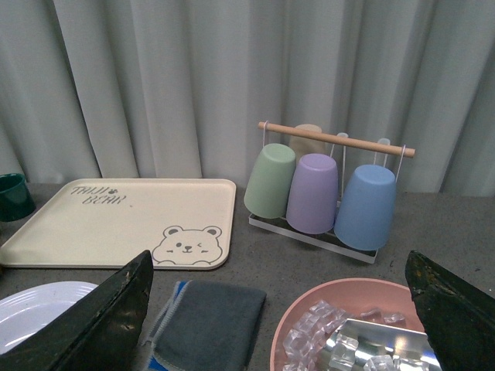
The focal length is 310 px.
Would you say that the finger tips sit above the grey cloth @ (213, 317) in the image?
yes
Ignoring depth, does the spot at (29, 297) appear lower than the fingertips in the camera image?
yes
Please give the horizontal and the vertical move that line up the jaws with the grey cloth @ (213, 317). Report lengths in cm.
left: 5.2 cm, down: 26.1 cm
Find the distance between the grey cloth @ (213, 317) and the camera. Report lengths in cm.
~38.3 cm
